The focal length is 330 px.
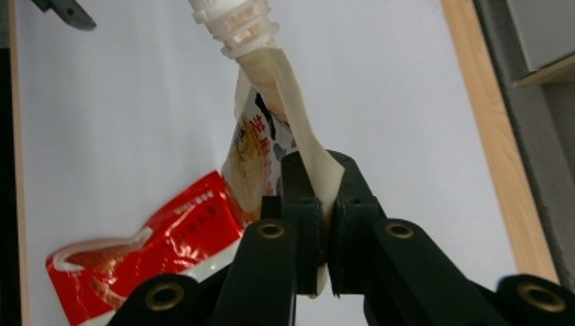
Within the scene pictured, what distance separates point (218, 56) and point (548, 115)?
157.3 cm

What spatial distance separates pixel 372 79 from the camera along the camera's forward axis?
392 millimetres

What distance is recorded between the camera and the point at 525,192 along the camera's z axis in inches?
17.91

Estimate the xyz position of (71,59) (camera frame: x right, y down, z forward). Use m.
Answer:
(-0.198, -0.095, 0.296)

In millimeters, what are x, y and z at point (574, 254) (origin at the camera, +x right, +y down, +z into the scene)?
(1098, 350, 1260)

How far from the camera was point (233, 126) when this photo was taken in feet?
1.081

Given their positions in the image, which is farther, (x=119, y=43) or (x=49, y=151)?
(x=119, y=43)

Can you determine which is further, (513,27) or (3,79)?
(513,27)

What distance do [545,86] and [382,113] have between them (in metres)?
1.463

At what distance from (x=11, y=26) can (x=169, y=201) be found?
0.212m

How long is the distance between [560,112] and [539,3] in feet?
1.560

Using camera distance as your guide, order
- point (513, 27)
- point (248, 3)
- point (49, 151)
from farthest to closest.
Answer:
1. point (513, 27)
2. point (49, 151)
3. point (248, 3)

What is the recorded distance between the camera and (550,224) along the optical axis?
1.260 m

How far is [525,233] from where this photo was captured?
0.441 m

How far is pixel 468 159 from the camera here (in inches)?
16.18

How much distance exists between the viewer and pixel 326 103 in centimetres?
36.7

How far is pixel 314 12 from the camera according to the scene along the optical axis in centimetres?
38.8

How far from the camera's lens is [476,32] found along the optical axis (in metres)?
0.491

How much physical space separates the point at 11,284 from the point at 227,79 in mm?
254

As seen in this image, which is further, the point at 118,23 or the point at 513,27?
the point at 513,27

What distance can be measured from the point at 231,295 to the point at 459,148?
1.384 feet

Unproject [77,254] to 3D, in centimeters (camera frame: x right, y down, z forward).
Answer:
(-16.3, 7.1, 25.3)

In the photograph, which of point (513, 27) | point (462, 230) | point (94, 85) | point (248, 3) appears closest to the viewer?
point (248, 3)
